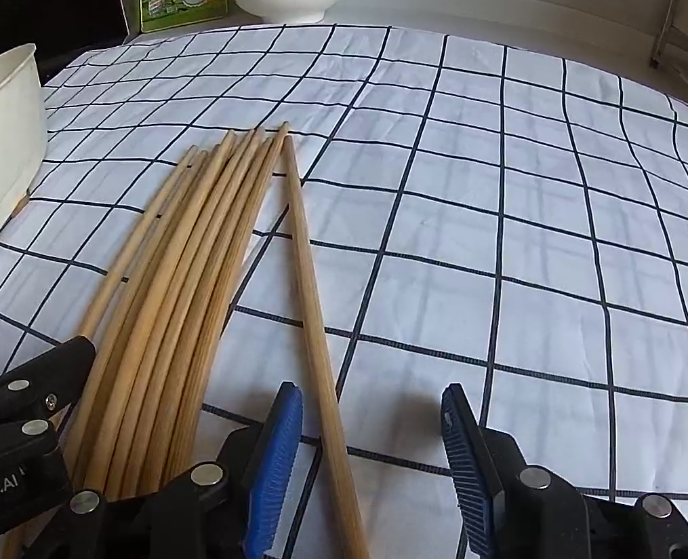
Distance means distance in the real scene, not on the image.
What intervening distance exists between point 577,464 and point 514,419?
0.027 meters

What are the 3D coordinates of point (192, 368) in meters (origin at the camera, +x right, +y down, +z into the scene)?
(-0.051, 0.029, 0.132)

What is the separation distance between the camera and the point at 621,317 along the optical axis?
14.1 cm

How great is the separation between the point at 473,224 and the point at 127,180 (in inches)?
7.23

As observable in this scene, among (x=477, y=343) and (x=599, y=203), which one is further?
(x=599, y=203)

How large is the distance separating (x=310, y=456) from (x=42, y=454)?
0.249 ft

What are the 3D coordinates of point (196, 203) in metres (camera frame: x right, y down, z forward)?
(-0.066, -0.034, 0.176)

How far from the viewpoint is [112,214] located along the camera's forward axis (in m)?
0.191

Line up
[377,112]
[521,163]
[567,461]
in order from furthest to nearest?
[377,112], [521,163], [567,461]

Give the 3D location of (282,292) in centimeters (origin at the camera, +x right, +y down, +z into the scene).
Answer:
(-2.3, 0.5, 15.5)

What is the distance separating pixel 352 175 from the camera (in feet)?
0.652

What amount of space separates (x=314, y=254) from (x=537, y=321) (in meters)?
0.091

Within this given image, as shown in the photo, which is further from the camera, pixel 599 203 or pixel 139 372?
pixel 599 203

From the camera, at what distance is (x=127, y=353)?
12.8 centimetres

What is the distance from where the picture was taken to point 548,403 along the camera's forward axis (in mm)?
122

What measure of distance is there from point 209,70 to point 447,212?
24.3cm

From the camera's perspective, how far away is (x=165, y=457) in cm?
11.2

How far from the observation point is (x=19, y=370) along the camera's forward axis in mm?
97

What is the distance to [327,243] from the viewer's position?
171mm

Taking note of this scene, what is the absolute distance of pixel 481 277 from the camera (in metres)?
0.156

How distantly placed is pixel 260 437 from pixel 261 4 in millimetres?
403

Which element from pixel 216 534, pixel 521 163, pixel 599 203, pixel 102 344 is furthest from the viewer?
pixel 521 163
